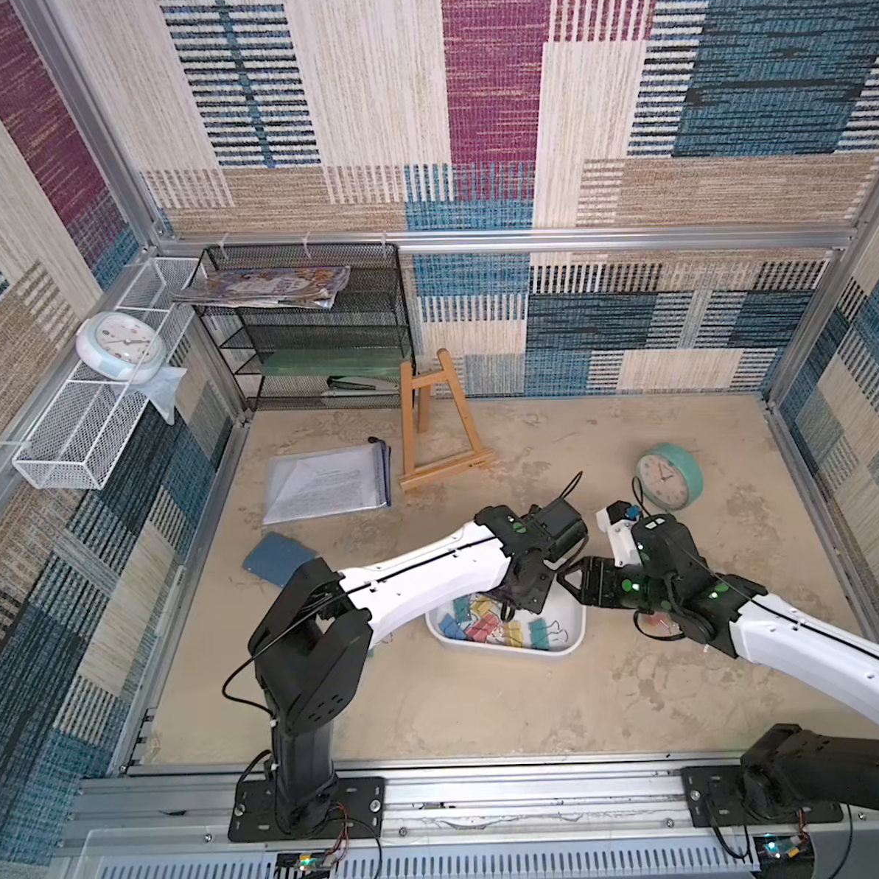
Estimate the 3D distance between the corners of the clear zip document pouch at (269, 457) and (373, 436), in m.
0.210
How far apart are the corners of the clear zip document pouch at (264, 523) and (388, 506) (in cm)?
23.2
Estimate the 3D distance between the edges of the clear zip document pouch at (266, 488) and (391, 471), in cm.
24.7
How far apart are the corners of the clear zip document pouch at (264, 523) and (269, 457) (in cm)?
15.3
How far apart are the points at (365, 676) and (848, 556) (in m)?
0.946
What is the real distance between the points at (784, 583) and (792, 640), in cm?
46.5
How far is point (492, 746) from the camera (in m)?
0.797
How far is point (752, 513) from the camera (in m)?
1.042
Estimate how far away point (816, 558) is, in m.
0.990
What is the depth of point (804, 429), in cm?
116.4
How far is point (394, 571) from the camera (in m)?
0.517
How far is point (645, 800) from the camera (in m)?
0.764
